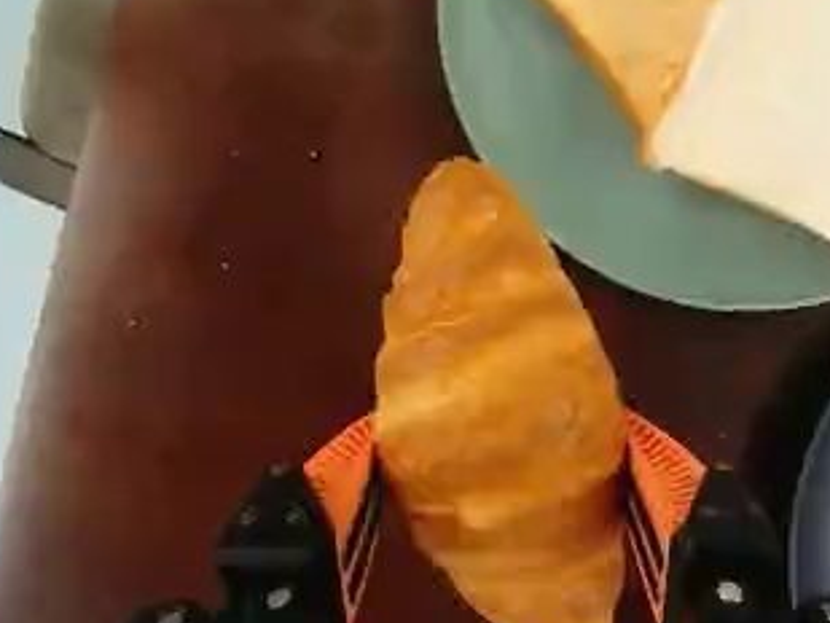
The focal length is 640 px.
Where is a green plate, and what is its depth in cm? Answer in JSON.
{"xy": [538, 114], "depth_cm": 27.7}
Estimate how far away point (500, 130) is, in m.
0.272
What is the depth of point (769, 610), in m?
0.124
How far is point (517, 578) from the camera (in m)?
0.162
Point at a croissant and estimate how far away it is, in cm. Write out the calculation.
Position in the image: (495, 414)
Opposite edges: (377, 413), (621, 413)
Size in the image = 621 - 377 = 244 px
True size ≈ 6.2 cm
Depth = focal length * true size / size in the image = 640 * 6.2 / 244 = 16.3 cm
